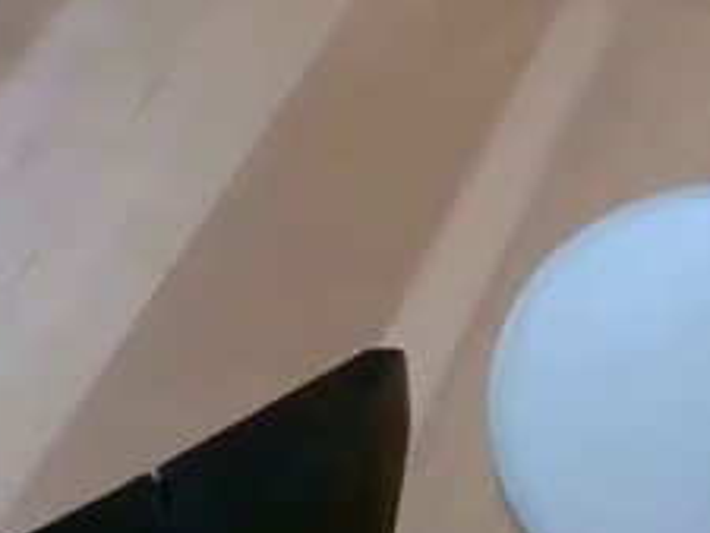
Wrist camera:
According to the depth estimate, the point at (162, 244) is 0.21 m from the camera.
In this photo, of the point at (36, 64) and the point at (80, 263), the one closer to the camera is the point at (80, 263).
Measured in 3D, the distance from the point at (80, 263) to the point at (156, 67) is 0.05 m.
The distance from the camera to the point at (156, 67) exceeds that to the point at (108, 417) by 0.05 m.
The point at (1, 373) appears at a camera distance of 0.20 m.
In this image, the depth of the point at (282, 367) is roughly 0.18 m.
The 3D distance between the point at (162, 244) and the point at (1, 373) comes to 0.04 m.
